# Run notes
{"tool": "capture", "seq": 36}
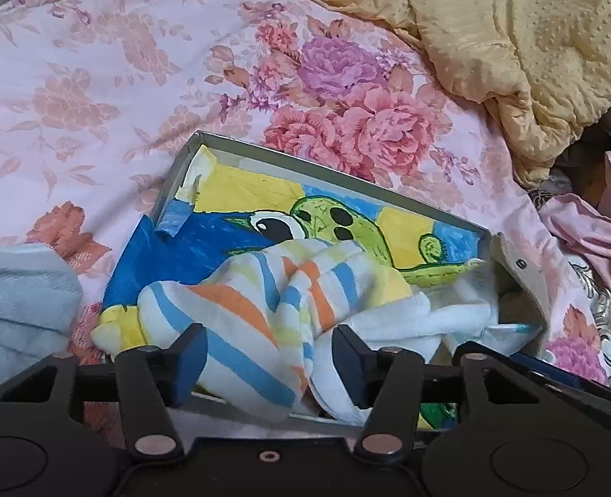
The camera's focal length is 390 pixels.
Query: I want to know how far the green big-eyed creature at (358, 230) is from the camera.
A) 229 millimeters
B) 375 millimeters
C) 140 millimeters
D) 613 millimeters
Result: B)
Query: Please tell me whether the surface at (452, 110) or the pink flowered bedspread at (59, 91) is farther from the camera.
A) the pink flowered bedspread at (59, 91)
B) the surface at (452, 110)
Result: B)
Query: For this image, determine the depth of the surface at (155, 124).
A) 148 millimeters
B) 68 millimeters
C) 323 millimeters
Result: C)
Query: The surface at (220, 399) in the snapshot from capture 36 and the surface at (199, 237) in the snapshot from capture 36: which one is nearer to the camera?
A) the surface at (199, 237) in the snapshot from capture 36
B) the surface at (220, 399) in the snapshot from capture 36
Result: B)
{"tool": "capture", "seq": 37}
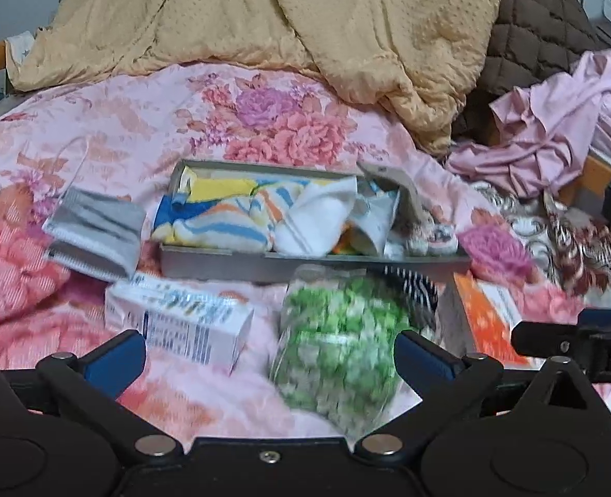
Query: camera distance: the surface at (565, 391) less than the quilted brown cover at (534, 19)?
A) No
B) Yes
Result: B)
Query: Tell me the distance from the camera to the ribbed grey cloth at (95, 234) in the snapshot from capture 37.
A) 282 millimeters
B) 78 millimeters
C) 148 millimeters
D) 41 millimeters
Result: A)
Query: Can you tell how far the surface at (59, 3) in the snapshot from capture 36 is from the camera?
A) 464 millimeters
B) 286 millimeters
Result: B)
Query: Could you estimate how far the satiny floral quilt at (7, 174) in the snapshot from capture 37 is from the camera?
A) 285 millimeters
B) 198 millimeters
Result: A)
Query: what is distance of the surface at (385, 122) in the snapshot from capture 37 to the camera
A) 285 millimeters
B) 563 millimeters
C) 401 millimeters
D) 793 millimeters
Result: D)
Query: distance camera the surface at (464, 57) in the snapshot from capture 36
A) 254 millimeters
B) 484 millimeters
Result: B)
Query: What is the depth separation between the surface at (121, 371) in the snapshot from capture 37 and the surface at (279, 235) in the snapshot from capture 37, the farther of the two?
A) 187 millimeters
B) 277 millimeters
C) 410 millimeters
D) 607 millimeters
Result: B)
